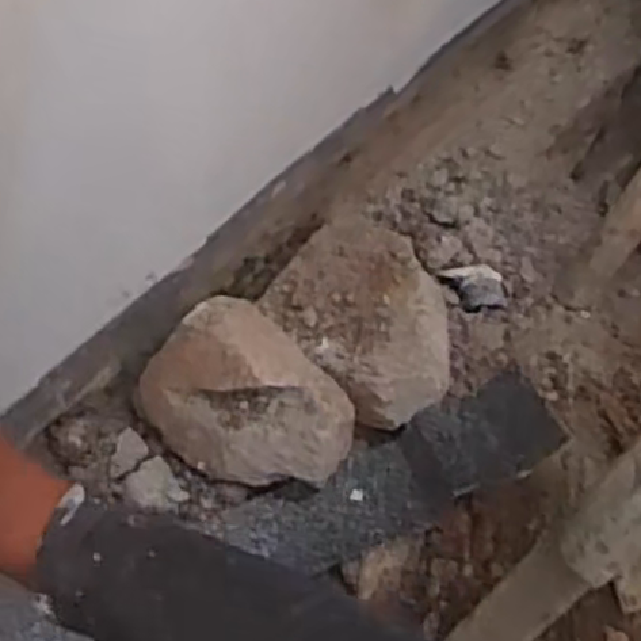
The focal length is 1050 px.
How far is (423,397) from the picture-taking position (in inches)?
35.56

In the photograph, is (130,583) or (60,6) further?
(60,6)

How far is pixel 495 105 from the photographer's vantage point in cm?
119.4

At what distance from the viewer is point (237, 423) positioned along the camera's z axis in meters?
0.90

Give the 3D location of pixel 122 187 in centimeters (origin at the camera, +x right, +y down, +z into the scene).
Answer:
(-13.7, -9.1, 72.4)

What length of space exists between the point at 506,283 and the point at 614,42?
37.2cm

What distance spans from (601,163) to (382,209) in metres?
0.49

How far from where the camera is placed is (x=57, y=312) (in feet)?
2.49

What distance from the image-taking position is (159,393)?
91.8cm

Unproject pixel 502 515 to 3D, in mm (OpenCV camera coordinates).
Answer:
(165, 178, 954)

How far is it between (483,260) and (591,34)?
330 mm

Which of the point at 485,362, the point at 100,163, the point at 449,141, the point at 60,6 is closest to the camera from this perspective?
the point at 60,6

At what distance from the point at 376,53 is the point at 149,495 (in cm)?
42.5

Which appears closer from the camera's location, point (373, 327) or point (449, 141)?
point (373, 327)

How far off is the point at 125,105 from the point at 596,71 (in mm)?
766

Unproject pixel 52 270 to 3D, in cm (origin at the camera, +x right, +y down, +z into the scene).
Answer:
(-18.5, -3.5, 71.6)

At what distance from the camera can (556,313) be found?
42.78 inches

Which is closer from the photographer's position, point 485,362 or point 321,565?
point 321,565

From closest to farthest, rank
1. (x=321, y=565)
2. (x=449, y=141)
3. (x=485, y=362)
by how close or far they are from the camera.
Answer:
1. (x=321, y=565)
2. (x=485, y=362)
3. (x=449, y=141)

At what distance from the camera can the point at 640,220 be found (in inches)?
39.88

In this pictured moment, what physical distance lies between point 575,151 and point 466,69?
252 mm

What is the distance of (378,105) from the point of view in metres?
0.96

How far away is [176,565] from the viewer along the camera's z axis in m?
0.49
